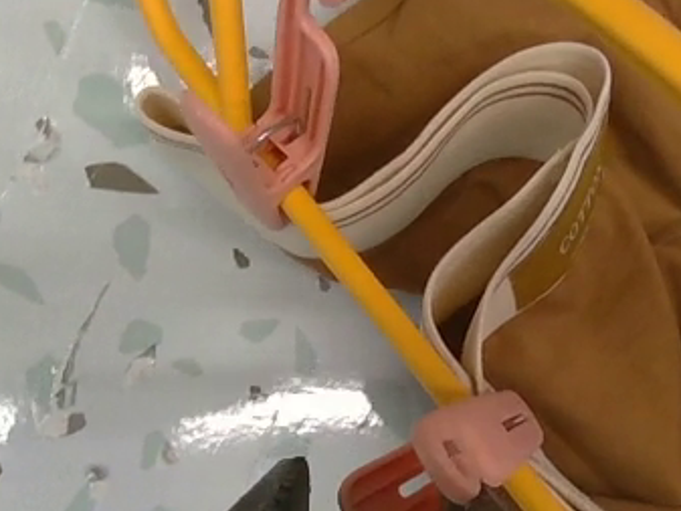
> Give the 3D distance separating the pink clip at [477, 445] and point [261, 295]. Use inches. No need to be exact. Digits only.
5
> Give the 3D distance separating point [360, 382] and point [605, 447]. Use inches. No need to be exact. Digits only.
3
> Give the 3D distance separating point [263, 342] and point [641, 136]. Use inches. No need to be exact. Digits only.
5
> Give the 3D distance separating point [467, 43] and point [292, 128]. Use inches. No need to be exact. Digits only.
3
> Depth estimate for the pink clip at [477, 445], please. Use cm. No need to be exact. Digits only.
13
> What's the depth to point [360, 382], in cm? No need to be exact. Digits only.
24
